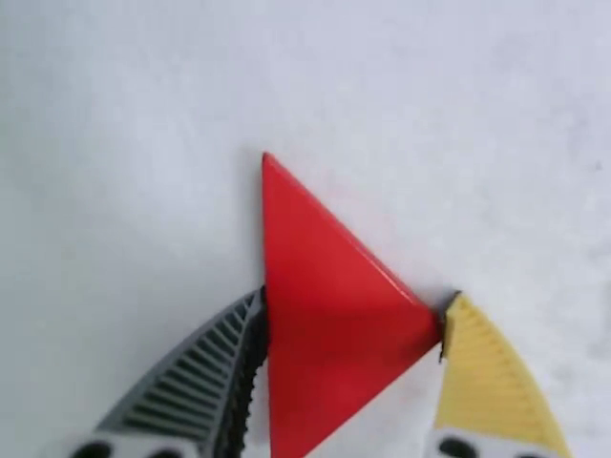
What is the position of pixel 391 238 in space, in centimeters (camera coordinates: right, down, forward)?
(2.2, 0.2, 11.2)

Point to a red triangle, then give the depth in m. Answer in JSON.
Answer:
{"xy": [325, 323], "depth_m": 0.118}

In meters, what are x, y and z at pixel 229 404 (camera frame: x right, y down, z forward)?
(-0.015, 0.035, 0.087)

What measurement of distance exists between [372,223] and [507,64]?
0.047m

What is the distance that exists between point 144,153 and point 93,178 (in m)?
0.017

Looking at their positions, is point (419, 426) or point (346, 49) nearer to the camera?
point (346, 49)

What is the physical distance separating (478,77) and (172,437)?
9.7 centimetres

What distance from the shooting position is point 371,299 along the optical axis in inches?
4.46

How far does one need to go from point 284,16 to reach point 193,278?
72mm

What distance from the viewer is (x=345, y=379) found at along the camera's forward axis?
0.123m

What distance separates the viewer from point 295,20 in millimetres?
100

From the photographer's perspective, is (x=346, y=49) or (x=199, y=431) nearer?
(x=199, y=431)

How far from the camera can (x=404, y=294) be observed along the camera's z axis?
0.113 metres

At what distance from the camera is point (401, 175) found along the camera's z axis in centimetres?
10.7

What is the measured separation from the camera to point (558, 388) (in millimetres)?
117

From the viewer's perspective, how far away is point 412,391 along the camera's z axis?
122mm

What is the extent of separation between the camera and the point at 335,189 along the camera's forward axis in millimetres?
110

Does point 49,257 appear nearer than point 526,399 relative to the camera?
No
